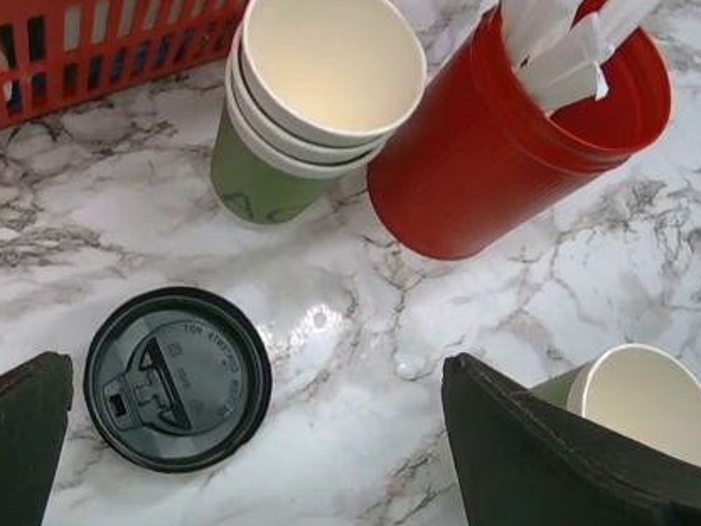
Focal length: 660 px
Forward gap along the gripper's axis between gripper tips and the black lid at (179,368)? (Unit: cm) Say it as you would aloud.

Ten centimetres.

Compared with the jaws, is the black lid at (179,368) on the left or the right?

Left.

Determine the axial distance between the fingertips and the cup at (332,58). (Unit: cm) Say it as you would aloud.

Twenty centimetres.

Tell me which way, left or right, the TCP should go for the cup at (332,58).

Right.

